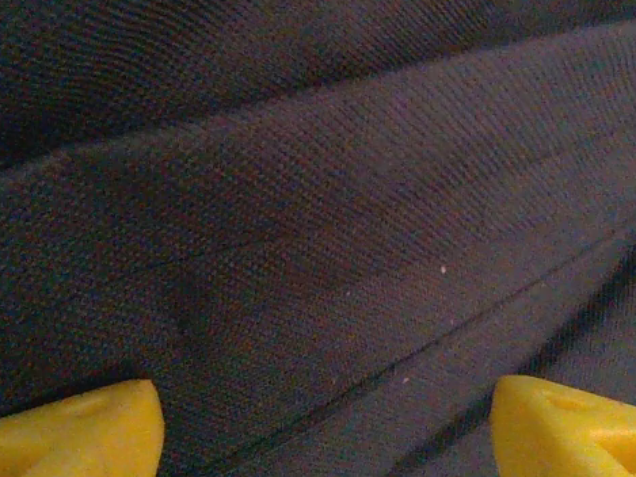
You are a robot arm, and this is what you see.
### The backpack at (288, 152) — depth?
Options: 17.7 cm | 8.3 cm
8.3 cm

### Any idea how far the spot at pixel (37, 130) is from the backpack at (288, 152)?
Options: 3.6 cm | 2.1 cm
3.6 cm

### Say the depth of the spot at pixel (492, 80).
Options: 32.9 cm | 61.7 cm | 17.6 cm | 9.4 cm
9.4 cm

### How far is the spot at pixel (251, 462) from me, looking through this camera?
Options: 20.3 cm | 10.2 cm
10.2 cm

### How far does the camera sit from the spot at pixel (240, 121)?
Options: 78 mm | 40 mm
78 mm

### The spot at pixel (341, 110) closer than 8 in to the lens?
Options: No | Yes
Yes

